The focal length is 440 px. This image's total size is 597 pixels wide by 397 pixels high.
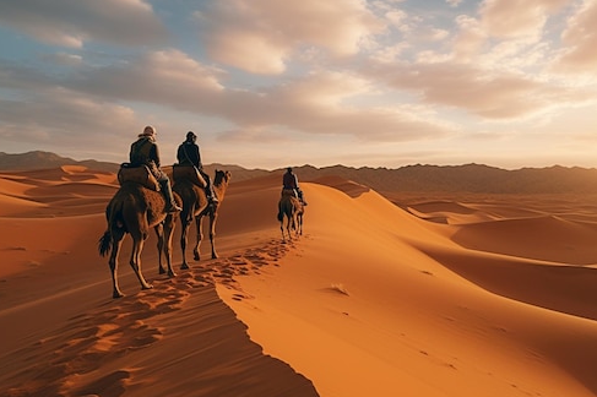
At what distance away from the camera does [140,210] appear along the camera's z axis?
7.96 m

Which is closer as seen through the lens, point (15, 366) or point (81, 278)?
point (15, 366)

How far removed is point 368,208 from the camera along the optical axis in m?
32.5

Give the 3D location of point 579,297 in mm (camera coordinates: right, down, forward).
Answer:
(10861, 3826, 16330)

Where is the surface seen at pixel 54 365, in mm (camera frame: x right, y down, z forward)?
(-2613, 1802, 4802)

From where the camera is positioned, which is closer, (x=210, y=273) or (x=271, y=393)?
(x=271, y=393)

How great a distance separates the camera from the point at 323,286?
9.79m

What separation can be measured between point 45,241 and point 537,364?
19091mm

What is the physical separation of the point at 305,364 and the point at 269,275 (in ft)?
18.0

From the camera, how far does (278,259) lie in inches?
443

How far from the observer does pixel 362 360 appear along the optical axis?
16.6ft

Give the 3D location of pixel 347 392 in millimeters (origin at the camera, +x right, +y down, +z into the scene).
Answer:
(410, 1624, 3598)

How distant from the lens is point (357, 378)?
4.26 metres

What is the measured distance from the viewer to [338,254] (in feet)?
43.3

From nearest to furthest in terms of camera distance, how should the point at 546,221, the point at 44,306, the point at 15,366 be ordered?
1. the point at 15,366
2. the point at 44,306
3. the point at 546,221

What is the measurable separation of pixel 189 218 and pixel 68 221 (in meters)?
15.2

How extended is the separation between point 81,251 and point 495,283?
17.3 m

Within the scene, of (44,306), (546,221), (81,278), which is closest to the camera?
(44,306)

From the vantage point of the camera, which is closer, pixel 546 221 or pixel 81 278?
pixel 81 278

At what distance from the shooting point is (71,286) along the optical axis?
12937mm

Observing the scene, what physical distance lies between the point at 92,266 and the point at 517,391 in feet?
50.4

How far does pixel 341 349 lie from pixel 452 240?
30383mm

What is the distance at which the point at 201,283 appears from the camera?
8091 millimetres
